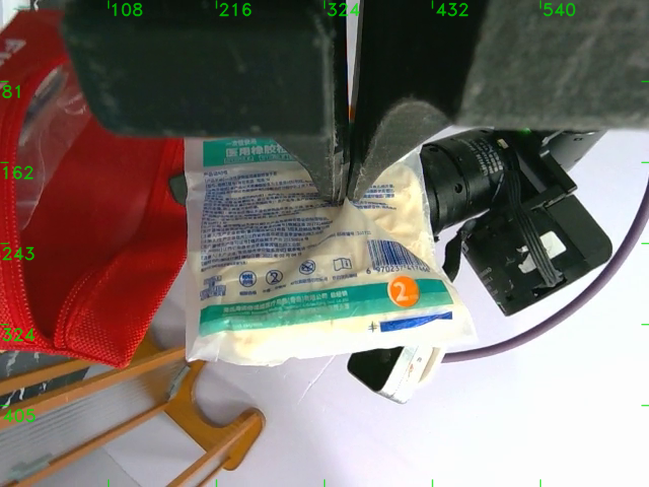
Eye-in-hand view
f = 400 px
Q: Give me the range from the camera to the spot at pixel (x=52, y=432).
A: 17.1 inches
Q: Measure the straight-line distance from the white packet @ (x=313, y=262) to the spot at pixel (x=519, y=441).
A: 21.1 inches
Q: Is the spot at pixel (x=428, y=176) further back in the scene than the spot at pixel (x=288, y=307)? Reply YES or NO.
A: YES
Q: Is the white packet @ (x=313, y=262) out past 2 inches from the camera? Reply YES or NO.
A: YES
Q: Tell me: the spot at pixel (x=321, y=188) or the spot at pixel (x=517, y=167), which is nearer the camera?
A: The spot at pixel (x=321, y=188)
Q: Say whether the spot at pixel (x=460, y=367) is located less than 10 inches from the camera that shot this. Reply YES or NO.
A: NO
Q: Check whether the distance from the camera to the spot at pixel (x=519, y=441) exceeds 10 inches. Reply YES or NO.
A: YES
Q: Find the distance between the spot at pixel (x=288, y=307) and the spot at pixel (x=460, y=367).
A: 19.7 inches
